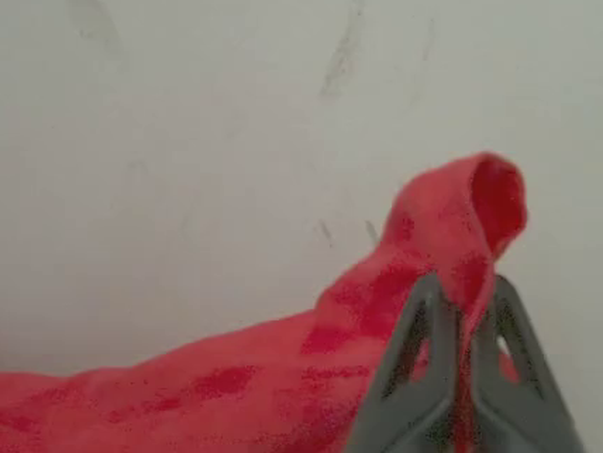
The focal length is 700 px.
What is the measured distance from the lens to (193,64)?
7.27 inches

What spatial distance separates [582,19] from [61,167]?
0.144m

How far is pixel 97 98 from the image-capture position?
0.196 m

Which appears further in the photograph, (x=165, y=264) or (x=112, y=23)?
(x=165, y=264)

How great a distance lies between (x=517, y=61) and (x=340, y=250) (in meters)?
0.073

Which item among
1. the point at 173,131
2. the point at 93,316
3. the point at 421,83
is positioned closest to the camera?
the point at 421,83

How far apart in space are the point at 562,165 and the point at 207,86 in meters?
0.094

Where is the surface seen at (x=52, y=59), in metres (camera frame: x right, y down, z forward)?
(-0.062, -0.042, 0.193)

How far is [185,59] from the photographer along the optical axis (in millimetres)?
185

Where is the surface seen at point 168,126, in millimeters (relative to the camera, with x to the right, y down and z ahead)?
(-34, -26, 195)

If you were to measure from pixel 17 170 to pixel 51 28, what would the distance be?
4.3 cm

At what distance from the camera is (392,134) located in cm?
18.1

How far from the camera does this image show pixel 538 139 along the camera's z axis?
0.172 metres

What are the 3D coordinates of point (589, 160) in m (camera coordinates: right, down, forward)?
(0.074, -0.017, 0.171)

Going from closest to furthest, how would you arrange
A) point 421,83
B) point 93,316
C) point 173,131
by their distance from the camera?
point 421,83, point 173,131, point 93,316

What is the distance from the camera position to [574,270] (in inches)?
7.41

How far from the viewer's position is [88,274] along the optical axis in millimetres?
224

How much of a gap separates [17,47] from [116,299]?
0.077m

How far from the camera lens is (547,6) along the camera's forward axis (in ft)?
0.512

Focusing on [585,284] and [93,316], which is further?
[93,316]

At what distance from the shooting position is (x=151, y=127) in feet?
0.643

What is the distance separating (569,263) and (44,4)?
0.497 feet

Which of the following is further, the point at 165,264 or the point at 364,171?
the point at 165,264
